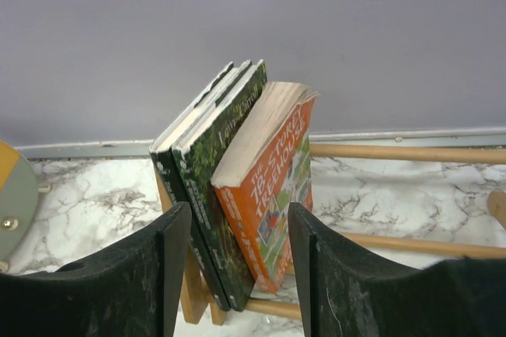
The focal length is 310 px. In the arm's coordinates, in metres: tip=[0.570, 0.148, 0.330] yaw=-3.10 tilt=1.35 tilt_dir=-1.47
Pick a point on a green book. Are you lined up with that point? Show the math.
Green book: at (198, 150)
Spot straight below the gripper: (298, 280)
Gap right in the image ≈ -0.036 m
Gap up in the image ≈ 0.053 m
Image right, in the arm's axes = (cos(yaw), sin(yaw)) = (cos(-3.10), sin(-3.10)) = (-0.999, -0.042)
Image up, in the arm's axes = (-sin(yaw), cos(yaw)) = (0.042, -0.999)
Move = gap right × image right + gap up × image up = -0.036 × (-0.999, -0.042) + 0.053 × (0.042, -0.999) = (0.038, -0.051) m
New position = tip + move = (0.570, 0.148) + (0.038, -0.051) = (0.608, 0.097) m
Length of the move = √(0.038² + (-0.051)²) = 0.064 m
Lined up (within 0.02 m)? 0.064 ≥ 0.02, so no
